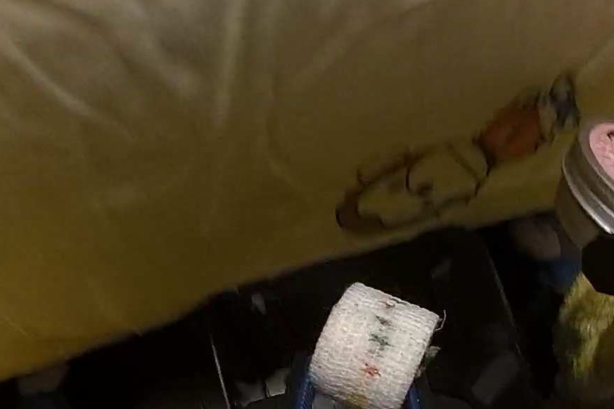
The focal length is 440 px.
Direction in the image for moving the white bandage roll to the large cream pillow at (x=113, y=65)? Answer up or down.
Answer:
up
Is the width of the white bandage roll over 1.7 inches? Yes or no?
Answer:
no
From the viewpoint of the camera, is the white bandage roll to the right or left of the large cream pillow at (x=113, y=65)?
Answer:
right
